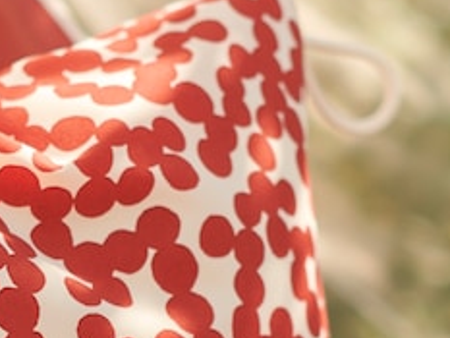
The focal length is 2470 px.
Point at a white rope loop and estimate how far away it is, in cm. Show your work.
Location: (338, 112)
Endpoints: (311, 37), (383, 128)
Apparent span = √((383 − 311)² + (128 − 37)²) = 116 px
Actual span ≈ 6.3 cm
Distance = focal length × actual span ÷ apparent span = 2470 × 6.3 ÷ 116 = 134.1 cm
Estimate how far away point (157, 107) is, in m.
1.149
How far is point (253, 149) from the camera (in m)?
1.177
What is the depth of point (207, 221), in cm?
114.3
